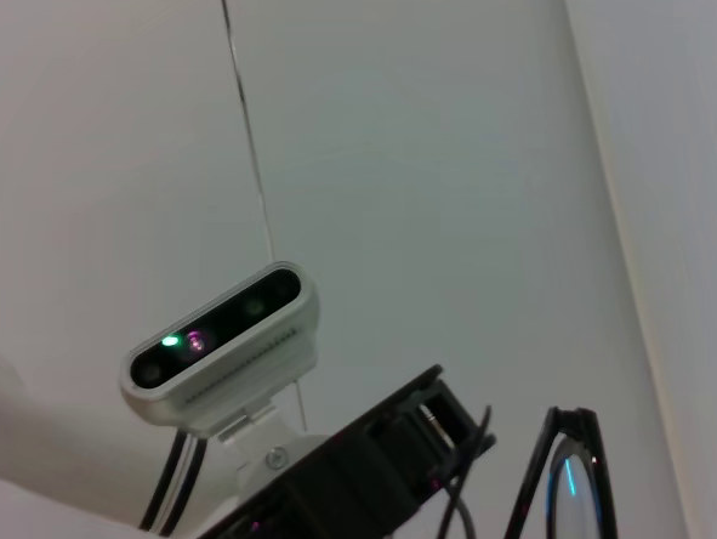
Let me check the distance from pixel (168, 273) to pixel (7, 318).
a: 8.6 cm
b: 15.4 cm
b

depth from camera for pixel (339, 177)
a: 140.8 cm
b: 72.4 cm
b

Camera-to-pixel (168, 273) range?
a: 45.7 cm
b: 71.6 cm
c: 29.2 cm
b

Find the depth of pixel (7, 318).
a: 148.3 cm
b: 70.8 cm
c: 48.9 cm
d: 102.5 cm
b

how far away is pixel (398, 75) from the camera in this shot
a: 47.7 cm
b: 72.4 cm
b

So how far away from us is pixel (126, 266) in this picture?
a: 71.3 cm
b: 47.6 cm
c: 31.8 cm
a

